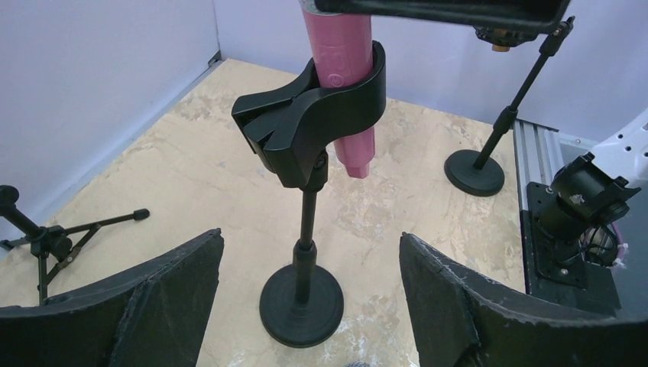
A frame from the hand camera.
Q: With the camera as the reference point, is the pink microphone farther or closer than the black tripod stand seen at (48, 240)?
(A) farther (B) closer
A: (B) closer
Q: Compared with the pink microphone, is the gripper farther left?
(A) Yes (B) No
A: (A) Yes
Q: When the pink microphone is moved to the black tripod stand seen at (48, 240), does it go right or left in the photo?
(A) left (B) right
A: (A) left
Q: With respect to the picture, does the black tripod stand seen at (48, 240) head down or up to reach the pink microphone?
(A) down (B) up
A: (B) up
